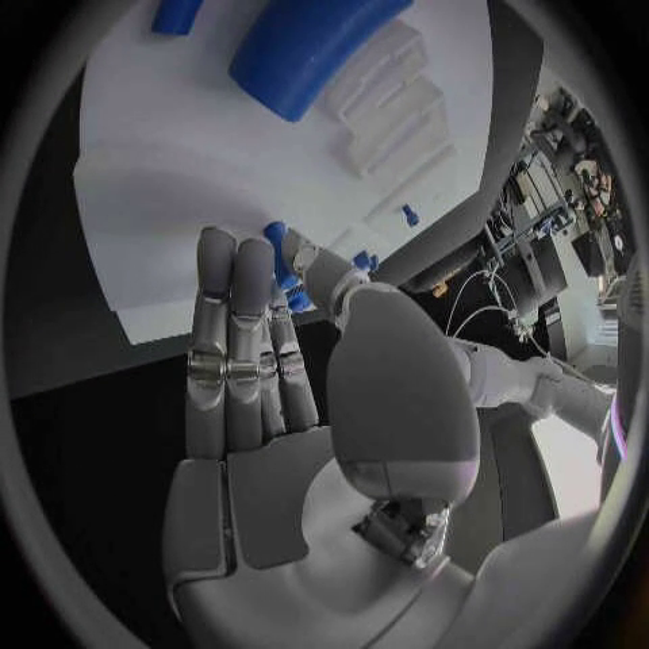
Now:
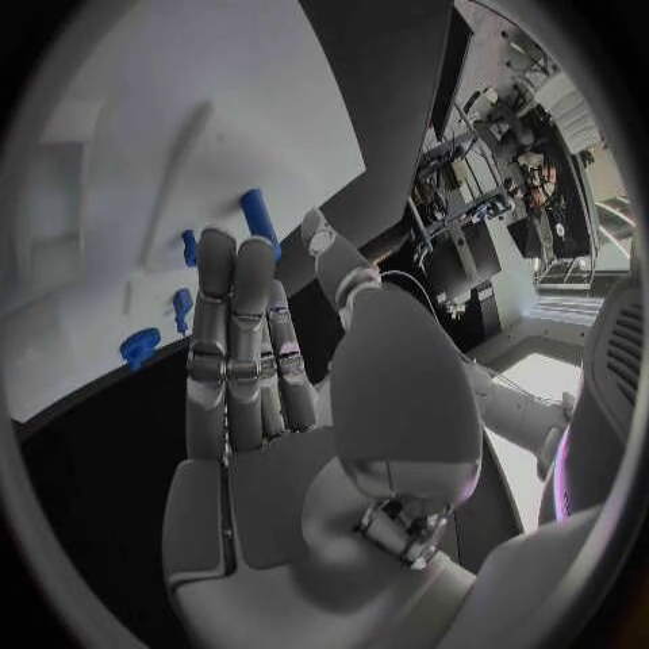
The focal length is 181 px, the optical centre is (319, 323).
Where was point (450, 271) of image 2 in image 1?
[521, 287]
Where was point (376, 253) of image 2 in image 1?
[448, 269]
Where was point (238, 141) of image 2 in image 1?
[448, 165]
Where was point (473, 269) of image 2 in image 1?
[542, 285]
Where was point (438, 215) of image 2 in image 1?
[506, 231]
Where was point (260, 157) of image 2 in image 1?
[448, 175]
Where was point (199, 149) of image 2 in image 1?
[438, 163]
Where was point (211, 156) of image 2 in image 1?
[439, 168]
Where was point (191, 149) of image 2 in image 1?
[436, 161]
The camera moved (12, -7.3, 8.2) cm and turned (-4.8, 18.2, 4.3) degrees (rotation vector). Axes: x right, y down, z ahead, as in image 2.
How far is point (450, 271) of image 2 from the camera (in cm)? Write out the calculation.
Match in image 1: (521, 287)
Lens distortion: too large to triangulate
Estimated depth: about 93.7 cm
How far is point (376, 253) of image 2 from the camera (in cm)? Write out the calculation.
Match in image 1: (448, 269)
Lens distortion: too large to triangulate
Estimated depth: about 129.8 cm
